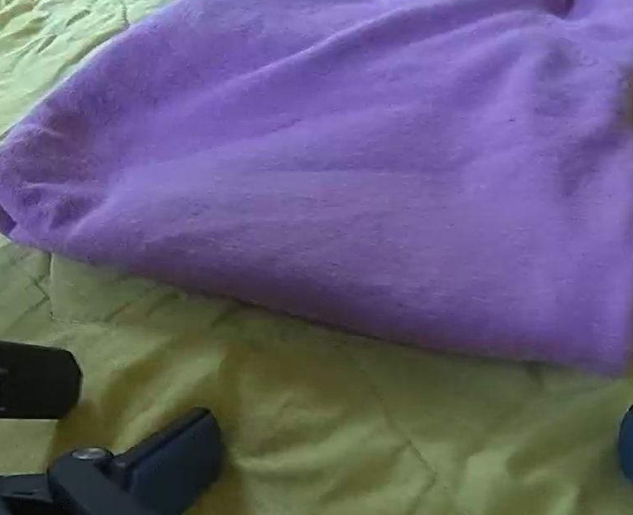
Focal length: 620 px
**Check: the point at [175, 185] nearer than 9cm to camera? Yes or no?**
no

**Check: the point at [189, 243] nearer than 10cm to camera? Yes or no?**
no

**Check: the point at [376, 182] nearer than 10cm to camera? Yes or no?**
no

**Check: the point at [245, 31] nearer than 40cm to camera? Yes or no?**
yes

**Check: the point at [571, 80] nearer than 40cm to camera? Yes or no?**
yes

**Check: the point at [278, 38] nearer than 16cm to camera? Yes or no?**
no

